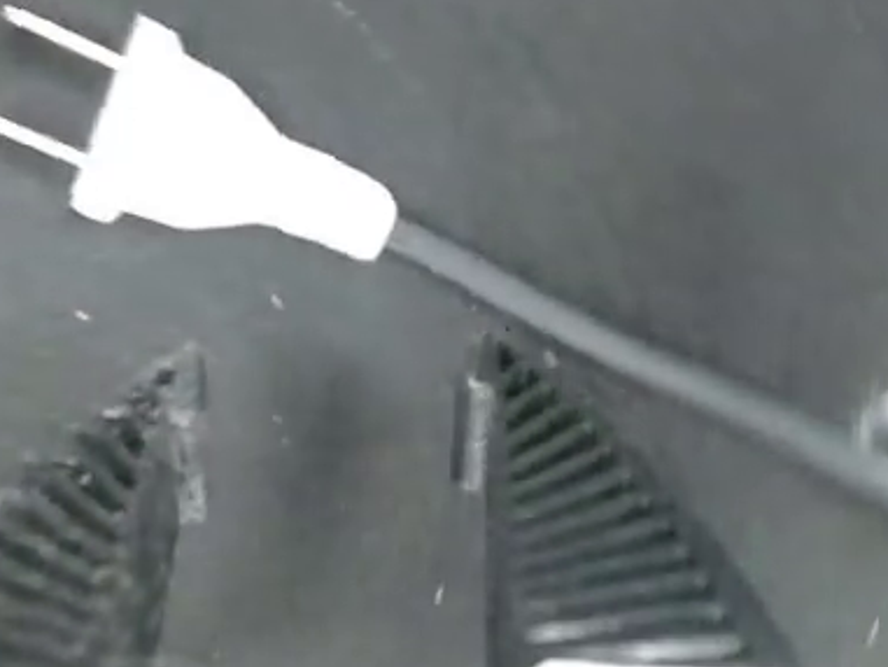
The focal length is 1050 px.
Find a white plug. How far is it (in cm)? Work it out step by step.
Position in the image: (182, 152)
Edges: (132, 213), (230, 79)
Apparent size = √((230 − 132)² + (213 − 79)²) = 166 px
True size ≈ 2.2 cm
Depth = focal length × true size / apparent size = 1050 × 2.2 / 166 = 13.9 cm
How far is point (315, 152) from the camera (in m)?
0.140
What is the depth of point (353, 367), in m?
0.154
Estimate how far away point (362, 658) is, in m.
0.176
